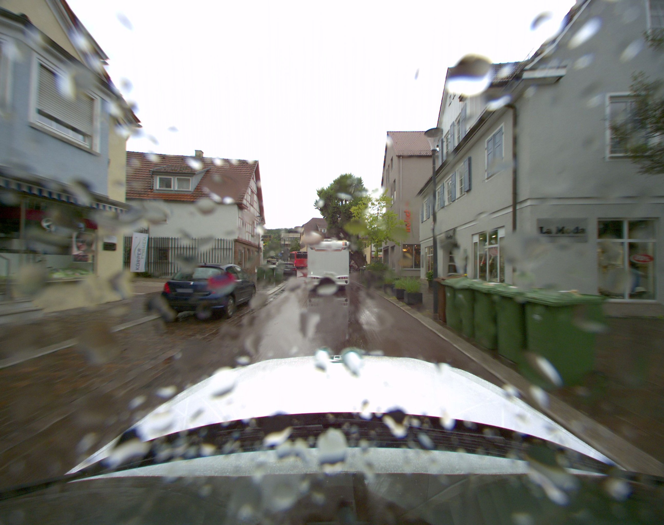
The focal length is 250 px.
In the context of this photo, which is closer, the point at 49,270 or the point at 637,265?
the point at 49,270

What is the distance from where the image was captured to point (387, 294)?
1079cm

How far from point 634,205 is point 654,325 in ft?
9.86

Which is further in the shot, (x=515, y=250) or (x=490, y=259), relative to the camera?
(x=490, y=259)

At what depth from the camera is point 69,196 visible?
6.52m

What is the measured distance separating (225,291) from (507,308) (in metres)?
6.15

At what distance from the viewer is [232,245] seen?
18888 millimetres

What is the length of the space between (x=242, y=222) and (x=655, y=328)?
2146cm

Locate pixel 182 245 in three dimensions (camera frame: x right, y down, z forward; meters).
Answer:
(-11.38, -1.13, 18.36)

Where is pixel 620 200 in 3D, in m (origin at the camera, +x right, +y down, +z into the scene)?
(7.44, -1.58, 6.51)

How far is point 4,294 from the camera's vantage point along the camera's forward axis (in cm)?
575

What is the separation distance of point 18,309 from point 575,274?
539 inches

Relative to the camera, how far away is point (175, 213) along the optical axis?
1833 cm

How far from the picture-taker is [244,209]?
819 inches

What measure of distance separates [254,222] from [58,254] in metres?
17.8

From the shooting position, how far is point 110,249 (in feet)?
27.0

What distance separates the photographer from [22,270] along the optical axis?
638cm

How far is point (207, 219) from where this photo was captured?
18.7 metres

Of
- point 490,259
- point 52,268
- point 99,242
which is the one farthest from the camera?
point 490,259

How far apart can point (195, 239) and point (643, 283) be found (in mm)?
22386

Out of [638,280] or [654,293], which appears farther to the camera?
[638,280]

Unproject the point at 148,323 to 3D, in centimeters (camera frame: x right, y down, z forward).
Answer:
(-460, 150, 606)

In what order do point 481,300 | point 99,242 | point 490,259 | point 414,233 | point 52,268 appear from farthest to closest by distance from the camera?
point 414,233 > point 490,259 > point 99,242 > point 52,268 > point 481,300
